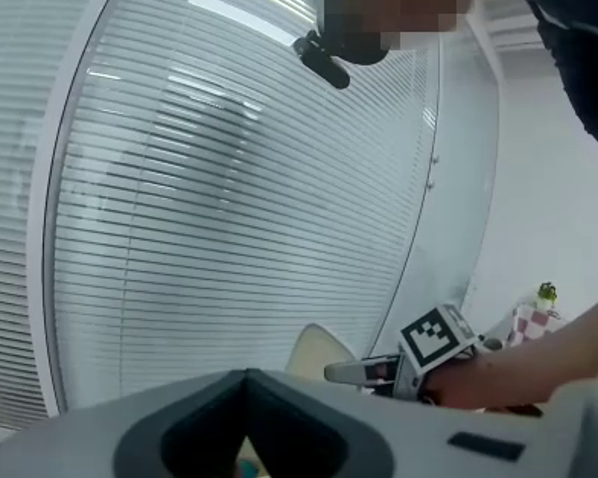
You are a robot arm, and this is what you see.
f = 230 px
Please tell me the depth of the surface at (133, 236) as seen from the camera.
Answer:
~35 cm
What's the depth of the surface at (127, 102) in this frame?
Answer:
~29 cm
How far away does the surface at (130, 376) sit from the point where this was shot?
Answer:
~39 cm
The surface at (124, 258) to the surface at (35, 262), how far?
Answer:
~16 cm
